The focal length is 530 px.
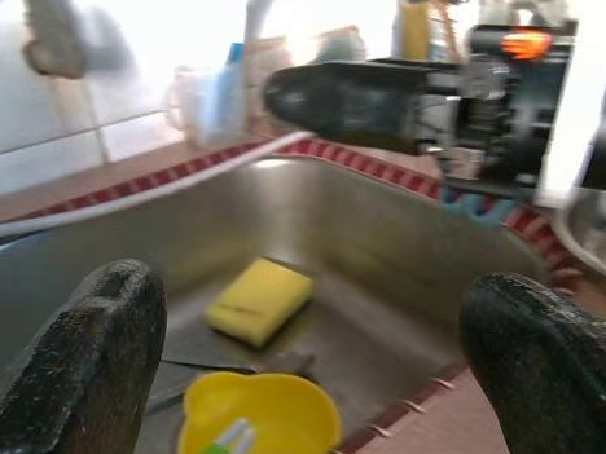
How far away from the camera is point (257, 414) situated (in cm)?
37.0

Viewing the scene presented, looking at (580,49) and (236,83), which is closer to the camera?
(580,49)

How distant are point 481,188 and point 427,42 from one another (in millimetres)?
571

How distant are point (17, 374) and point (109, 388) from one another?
1.3 cm

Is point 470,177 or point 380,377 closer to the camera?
point 470,177

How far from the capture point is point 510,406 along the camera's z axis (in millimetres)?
85

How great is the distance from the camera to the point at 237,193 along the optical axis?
1.691 feet

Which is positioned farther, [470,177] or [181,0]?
[181,0]

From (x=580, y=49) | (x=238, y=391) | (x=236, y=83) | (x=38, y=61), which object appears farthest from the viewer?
(x=236, y=83)

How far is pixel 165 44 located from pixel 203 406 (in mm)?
351

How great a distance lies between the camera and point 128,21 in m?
0.49

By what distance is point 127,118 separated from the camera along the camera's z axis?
1.696ft

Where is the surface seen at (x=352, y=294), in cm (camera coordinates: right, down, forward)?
(4.9, 6.8, 52.6)

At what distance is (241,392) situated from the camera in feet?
1.24

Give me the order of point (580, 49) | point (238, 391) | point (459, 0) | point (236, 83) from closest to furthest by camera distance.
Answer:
point (580, 49), point (238, 391), point (236, 83), point (459, 0)

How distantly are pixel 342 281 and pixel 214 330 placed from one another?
138mm

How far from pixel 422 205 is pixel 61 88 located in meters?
0.34

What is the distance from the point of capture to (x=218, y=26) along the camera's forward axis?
0.48 metres

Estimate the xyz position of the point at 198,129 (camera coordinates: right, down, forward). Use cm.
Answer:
(-10.3, -9.6, 51.5)

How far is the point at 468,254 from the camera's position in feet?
1.32

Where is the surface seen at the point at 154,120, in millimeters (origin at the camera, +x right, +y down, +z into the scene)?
(-153, -109, 535)

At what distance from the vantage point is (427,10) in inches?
26.90

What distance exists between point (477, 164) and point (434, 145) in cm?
1.6
